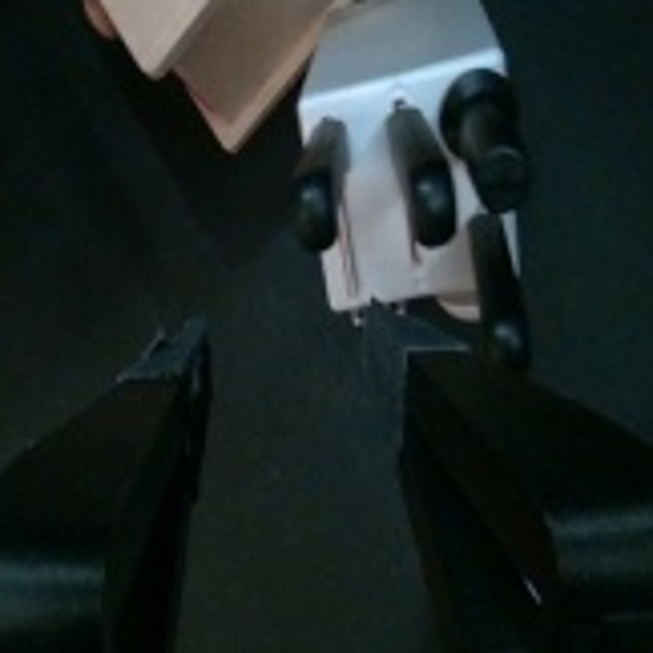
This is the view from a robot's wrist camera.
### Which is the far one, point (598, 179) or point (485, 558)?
point (598, 179)

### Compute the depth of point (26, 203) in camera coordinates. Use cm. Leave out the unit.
39.0

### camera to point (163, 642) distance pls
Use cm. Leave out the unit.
10.6

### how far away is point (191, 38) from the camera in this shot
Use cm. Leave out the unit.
26.2

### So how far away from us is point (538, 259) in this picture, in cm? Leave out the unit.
33.3

